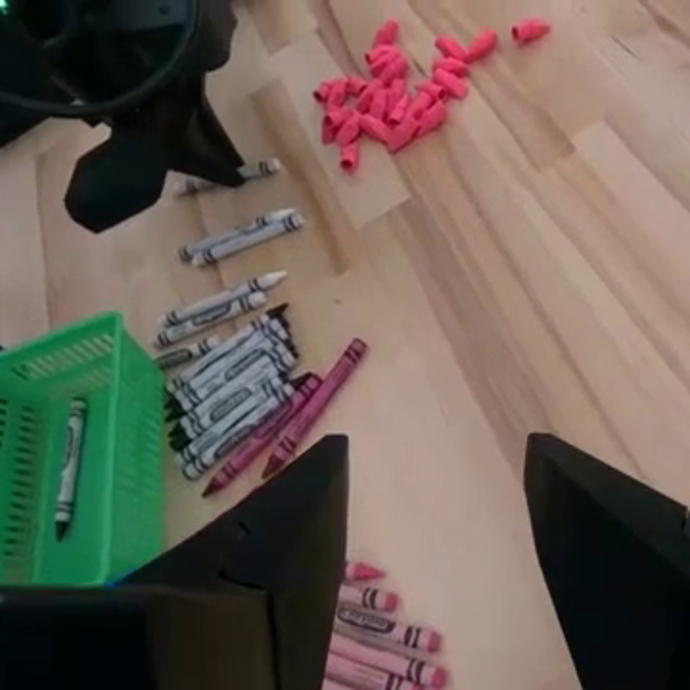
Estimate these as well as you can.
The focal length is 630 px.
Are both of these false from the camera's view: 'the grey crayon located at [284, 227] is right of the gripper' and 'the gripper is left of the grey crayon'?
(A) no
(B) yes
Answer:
(B) yes
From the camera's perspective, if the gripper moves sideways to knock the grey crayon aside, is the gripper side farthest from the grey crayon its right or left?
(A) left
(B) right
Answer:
(B) right
